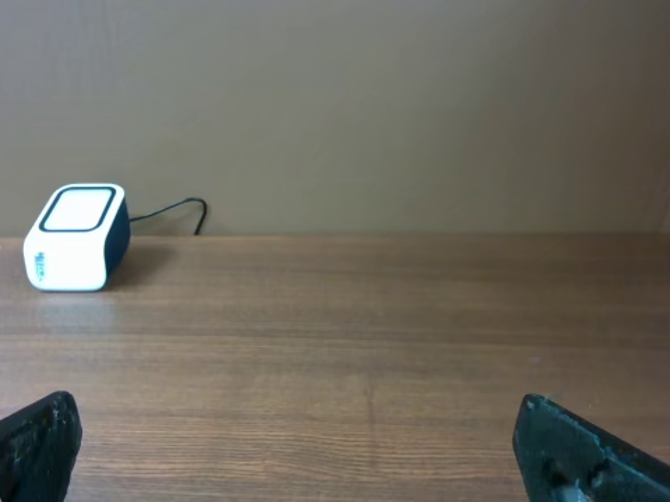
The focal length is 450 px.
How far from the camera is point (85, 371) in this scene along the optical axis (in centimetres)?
36.9

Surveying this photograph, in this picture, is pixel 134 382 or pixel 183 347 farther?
pixel 183 347

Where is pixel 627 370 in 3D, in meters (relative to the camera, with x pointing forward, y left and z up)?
(0.407, -0.249, -0.102)

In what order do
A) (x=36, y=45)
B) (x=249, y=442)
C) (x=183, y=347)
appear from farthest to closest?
(x=36, y=45) → (x=183, y=347) → (x=249, y=442)

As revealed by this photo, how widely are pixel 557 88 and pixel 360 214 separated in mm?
293

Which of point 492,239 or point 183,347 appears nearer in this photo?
point 183,347

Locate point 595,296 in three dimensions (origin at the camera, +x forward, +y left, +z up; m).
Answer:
(0.520, -0.284, -0.050)

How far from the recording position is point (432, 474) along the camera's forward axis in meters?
0.302

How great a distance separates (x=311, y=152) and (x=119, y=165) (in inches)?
10.27

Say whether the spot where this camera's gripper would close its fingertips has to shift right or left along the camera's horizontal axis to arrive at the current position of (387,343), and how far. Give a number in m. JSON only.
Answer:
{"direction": "right", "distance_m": 0.056}

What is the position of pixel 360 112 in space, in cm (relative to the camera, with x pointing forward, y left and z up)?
(58.4, -3.2, 17.8)

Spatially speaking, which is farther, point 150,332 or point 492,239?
point 492,239

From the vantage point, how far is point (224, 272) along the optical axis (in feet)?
1.750

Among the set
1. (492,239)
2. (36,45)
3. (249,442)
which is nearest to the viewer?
(249,442)

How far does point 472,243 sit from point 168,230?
0.427m

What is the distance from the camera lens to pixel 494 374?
394 mm

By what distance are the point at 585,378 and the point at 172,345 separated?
36.0 centimetres

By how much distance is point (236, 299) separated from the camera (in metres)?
0.483

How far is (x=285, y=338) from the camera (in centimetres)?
42.5

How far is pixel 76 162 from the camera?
0.582 meters

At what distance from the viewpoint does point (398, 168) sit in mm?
620

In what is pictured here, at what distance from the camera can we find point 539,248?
624mm

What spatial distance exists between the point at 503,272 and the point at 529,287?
0.125 ft

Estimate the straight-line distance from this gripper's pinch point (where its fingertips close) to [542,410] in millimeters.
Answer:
48

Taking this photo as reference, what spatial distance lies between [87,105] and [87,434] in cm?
42.4

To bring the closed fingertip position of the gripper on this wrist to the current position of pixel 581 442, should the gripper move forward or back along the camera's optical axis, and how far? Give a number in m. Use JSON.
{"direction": "back", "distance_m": 0.017}

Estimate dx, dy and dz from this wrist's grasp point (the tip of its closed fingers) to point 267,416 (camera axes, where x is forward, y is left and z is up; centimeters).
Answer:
(24.4, 4.3, -9.0)
